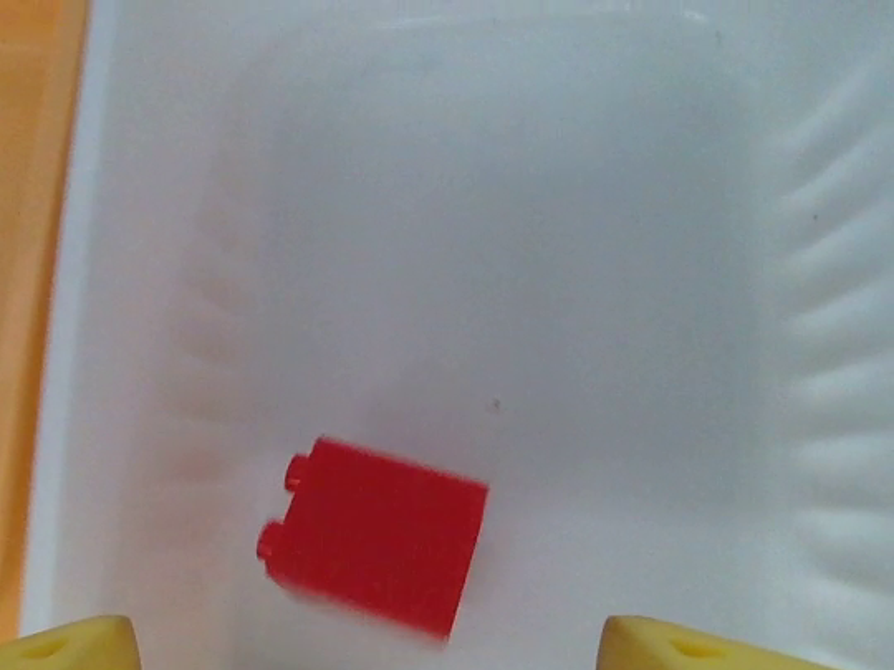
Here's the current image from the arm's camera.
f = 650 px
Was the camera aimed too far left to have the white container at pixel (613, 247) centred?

yes

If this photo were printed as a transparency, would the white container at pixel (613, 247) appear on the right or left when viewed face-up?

right

